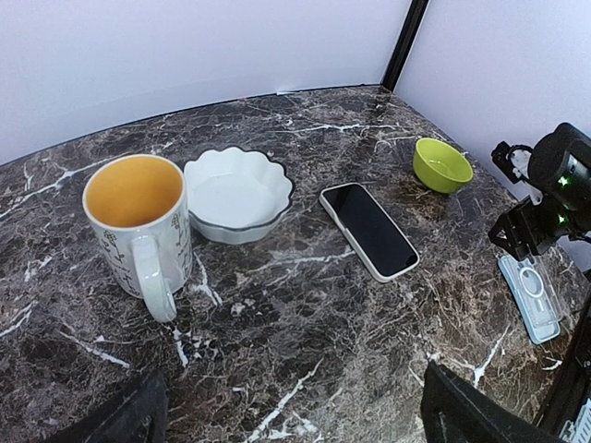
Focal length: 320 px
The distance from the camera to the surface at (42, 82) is 35.4 centimeters.
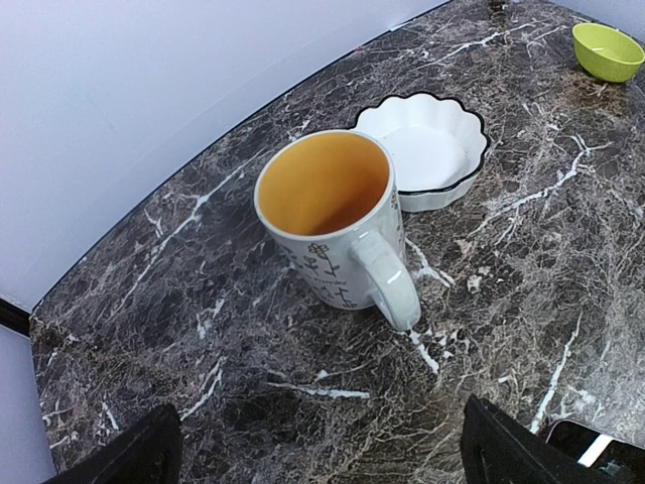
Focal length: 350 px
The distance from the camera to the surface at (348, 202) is 25.8 centimeters.
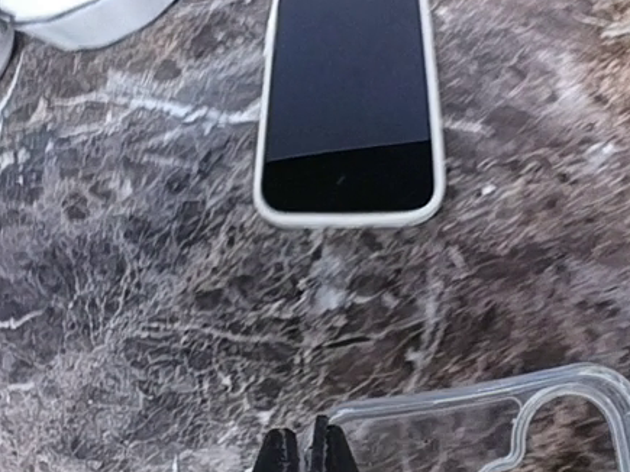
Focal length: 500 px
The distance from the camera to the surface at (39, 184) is 23.5 centimeters.
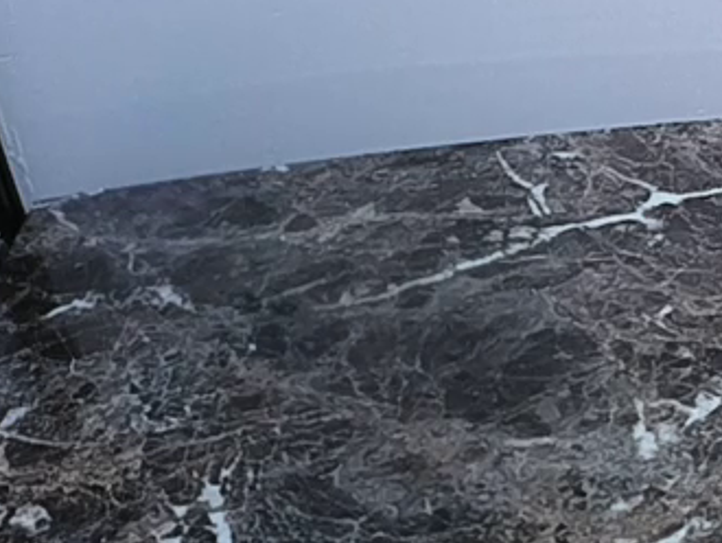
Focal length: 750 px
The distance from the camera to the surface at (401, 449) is 25.6 centimeters.
